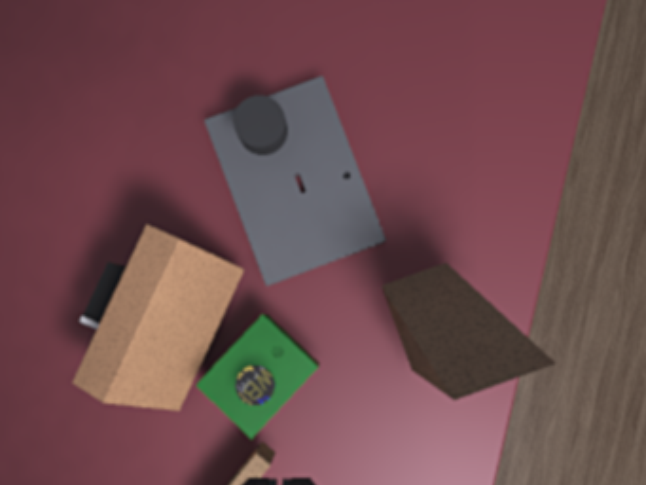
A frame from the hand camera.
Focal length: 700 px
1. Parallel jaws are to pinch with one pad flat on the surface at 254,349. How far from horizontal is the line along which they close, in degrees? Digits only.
90
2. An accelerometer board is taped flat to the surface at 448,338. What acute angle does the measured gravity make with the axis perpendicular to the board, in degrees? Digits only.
70
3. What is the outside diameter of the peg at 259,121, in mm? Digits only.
37
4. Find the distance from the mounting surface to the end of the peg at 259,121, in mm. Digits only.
26
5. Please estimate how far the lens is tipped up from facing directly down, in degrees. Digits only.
6
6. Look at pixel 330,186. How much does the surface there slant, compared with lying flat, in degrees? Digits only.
0
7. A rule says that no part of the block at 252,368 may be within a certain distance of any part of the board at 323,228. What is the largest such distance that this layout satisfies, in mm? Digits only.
20
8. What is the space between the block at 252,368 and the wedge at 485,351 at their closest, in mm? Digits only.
62
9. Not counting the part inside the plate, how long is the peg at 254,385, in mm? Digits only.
7
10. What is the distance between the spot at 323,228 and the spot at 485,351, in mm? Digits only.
184
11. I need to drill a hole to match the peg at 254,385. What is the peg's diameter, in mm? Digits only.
26
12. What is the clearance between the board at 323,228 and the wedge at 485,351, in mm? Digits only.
30
